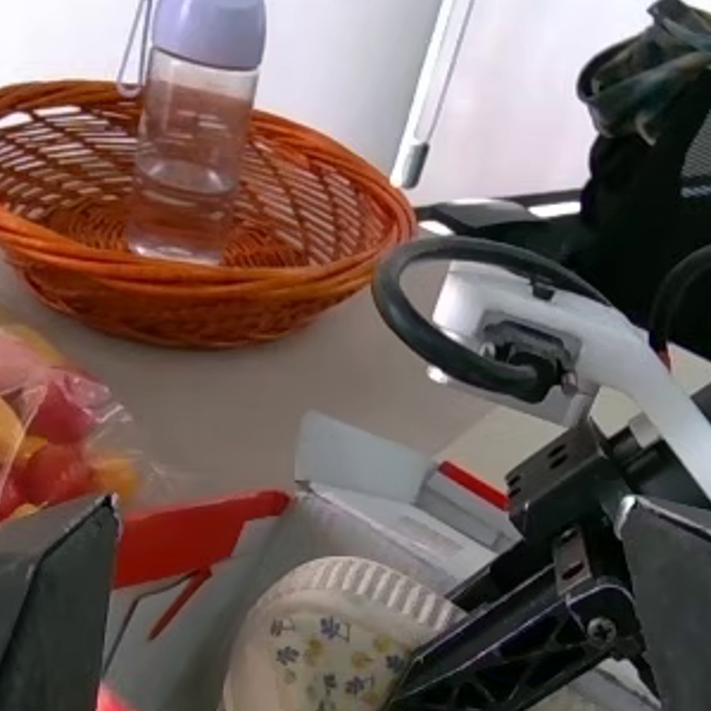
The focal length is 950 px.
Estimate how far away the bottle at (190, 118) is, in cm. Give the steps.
Physical size ≈ 5.9 cm
Edges: (142, 110), (248, 129)
Size in the image = √((248 − 142)² + (129 − 110)²) = 108 px
Distance = focal length × physical size ÷ size in the image = 950 × 5.9 ÷ 108 = 51.9 cm
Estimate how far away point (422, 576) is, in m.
0.26
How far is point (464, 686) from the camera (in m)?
0.23
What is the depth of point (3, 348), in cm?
38.1
